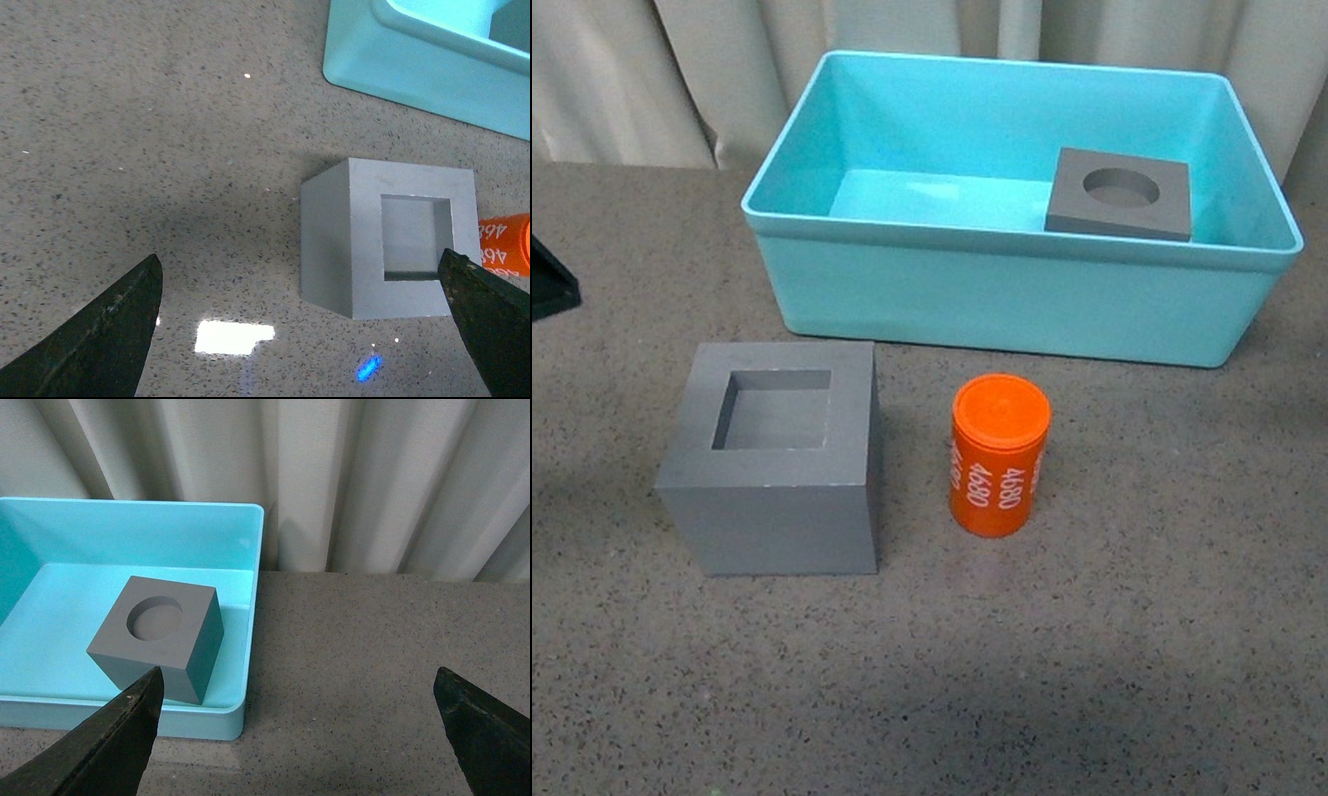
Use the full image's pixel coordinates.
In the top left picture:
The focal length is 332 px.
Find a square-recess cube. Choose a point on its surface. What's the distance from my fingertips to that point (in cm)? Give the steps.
Where the fingertips would meet: pixel (298, 263), depth ≈ 10.2 cm
Square-recess cube: pixel (348, 247), depth ≈ 18.3 cm
Ahead = object depth − fingertip depth = 18.3 − 10.2 = 8.1 cm
Right of the fingertips ≈ 3.7 cm
Down from the fingertips ≈ 0.6 cm
Straight-line distance = √(ahead² + right² + down²) = √(8.1² + 3.7² + 0.6²) = 8.9 cm
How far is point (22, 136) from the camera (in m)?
0.220
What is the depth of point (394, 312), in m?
0.180
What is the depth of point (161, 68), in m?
0.252
